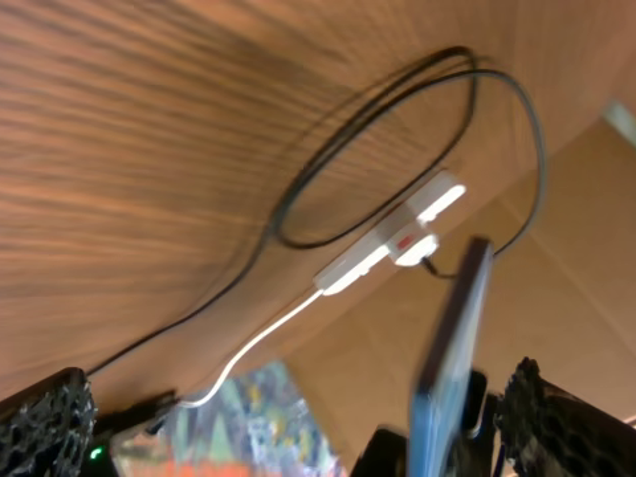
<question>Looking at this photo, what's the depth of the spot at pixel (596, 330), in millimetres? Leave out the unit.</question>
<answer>746</answer>
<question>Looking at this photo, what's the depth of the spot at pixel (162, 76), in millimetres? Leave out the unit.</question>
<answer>159</answer>
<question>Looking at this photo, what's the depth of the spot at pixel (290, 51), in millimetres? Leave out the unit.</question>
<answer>188</answer>
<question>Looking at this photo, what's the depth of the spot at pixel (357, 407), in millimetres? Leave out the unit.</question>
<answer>918</answer>
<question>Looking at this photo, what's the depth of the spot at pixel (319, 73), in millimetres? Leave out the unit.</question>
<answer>213</answer>
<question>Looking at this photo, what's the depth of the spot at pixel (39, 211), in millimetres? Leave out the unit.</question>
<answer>179</answer>
